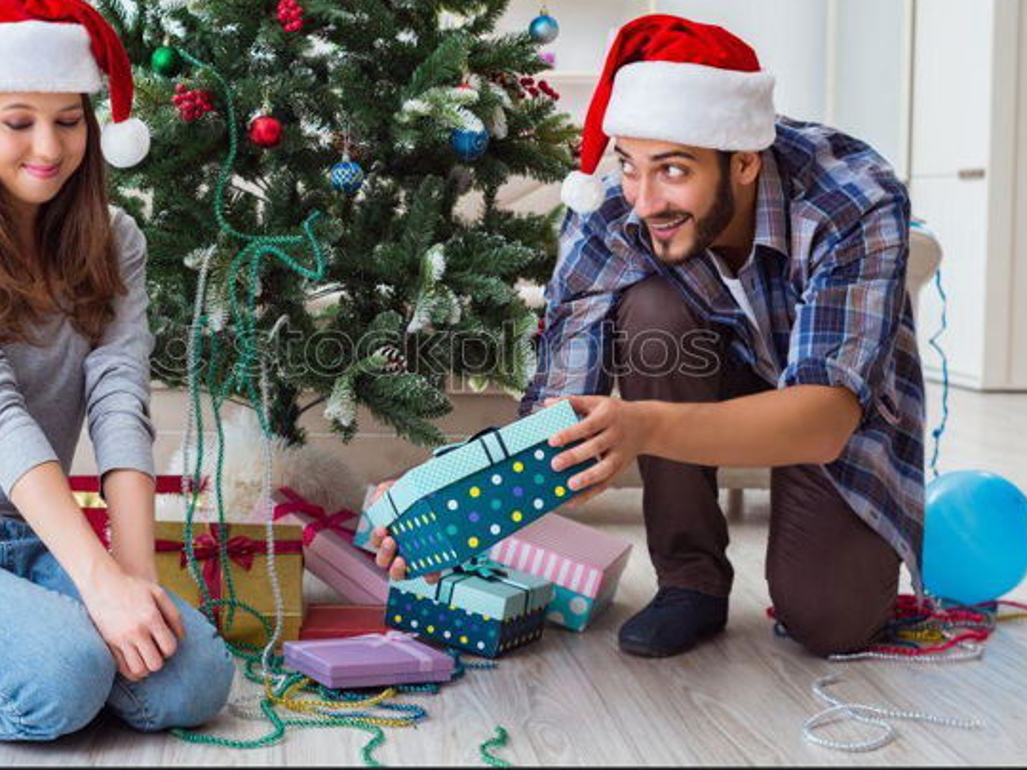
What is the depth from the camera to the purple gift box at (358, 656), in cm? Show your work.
Edge pixels: (284, 667), (452, 656)
True size across the view ≈ 20.1 cm
Size in pixels = √((452 - 284)² + (667 - 656)²) = 168 px
Focal length ≈ 1380 px
Depth = focal length · true size / size in pixels = 1380 · 20.1 / 168 = 165.1 cm
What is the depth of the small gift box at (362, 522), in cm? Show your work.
Edge pixels: (370, 485), (362, 550)
True size across the view ≈ 9.5 cm
Size in pixels = √((370 - 362)² + (550 - 485)²) = 65 px
Depth = focal length · true size / size in pixels = 1380 · 9.5 / 65 = 201.7 cm
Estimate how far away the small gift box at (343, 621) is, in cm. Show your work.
Edge pixels: (303, 623), (385, 617)
True size across the view ≈ 11.3 cm
Size in pixels = √((385 - 303)² + (623 - 617)²) = 82 px
Depth = focal length · true size / size in pixels = 1380 · 11.3 / 82 = 190.2 cm
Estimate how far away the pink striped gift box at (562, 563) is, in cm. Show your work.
Edge pixels: (534, 523), (611, 604)
True size across the view ≈ 16.1 cm
Size in pixels = √((611 - 534)² + (604 - 523)²) = 112 px
Depth = focal length · true size / size in pixels = 1380 · 16.1 / 112 = 198.4 cm
